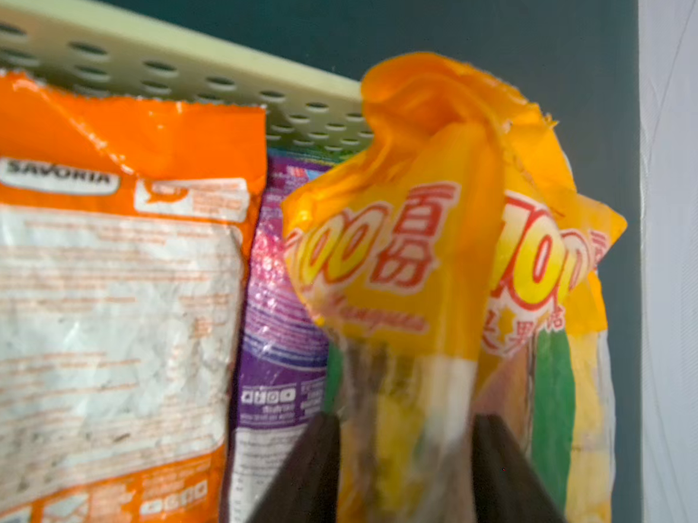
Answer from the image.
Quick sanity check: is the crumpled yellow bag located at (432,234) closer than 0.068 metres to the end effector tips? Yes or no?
Yes
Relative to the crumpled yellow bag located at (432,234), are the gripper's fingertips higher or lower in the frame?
Lower
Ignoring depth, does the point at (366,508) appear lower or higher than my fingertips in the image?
Lower
